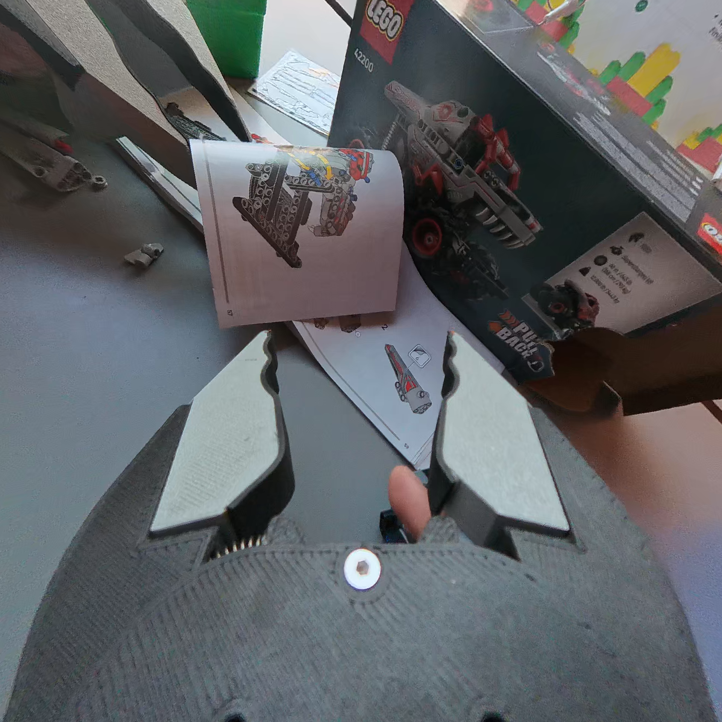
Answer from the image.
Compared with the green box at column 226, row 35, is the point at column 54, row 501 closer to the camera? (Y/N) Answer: Y.
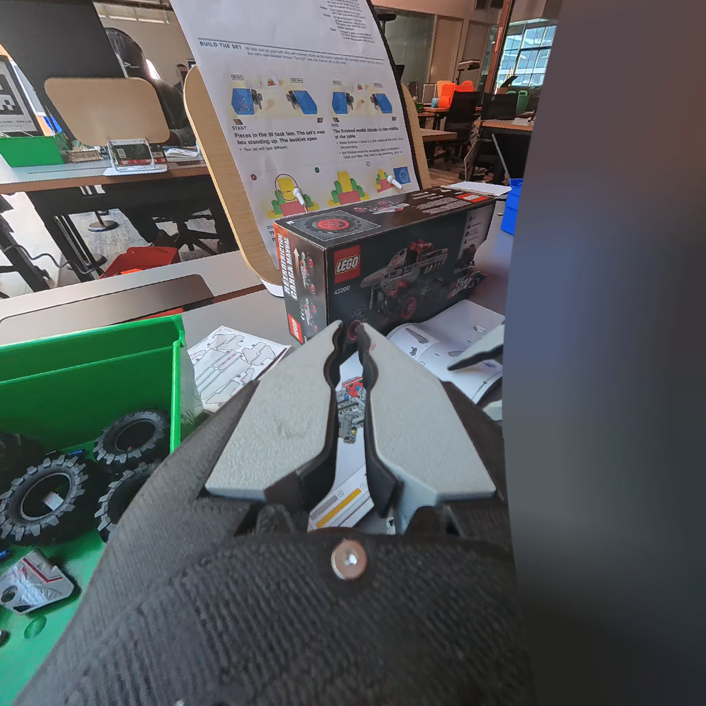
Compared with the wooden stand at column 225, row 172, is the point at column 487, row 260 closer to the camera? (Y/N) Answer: N.
